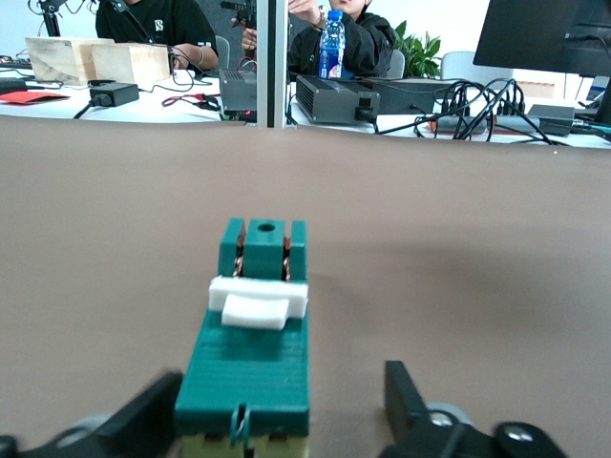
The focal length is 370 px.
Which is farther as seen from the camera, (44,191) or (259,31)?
(259,31)

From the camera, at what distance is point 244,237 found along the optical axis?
0.18 metres

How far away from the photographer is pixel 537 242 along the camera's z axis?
0.29m

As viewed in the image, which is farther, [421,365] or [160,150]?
[160,150]

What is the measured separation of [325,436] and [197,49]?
179.2 centimetres

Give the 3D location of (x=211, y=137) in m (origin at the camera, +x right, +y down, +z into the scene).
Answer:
(-0.132, -0.129, 0.501)

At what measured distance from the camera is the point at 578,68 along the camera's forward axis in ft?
2.48

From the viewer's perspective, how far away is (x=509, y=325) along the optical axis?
0.650ft

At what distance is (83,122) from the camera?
53.8cm

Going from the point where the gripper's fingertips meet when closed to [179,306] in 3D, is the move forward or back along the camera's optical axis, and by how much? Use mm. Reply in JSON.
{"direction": "forward", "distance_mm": 33}

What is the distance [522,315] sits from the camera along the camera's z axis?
0.679 ft

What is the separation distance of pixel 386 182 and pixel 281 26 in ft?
0.84

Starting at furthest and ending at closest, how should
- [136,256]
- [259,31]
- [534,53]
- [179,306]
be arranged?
[534,53]
[259,31]
[136,256]
[179,306]

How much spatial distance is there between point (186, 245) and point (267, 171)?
6.50 inches

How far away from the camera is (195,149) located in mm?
449

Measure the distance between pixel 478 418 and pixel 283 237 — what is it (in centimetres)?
11.2

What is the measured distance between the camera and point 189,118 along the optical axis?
1.971 feet

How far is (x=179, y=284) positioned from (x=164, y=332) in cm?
3.9

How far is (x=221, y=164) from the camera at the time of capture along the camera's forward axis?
1.327 feet

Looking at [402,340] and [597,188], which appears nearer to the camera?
[402,340]

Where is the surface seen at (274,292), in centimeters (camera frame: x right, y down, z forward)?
(-1.3, 2.2, 14.0)

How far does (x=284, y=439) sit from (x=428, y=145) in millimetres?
495

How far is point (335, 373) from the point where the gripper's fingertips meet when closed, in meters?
0.02

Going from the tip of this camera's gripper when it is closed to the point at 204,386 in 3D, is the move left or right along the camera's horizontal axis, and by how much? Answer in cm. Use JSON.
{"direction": "left", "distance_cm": 2.3}

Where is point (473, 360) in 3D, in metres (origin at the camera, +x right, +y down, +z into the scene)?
(0.078, 0.061, 0.175)

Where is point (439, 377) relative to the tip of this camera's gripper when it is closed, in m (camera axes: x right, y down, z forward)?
(0.069, 0.002, 0.001)

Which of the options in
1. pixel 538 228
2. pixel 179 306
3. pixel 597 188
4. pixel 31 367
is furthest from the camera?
pixel 597 188
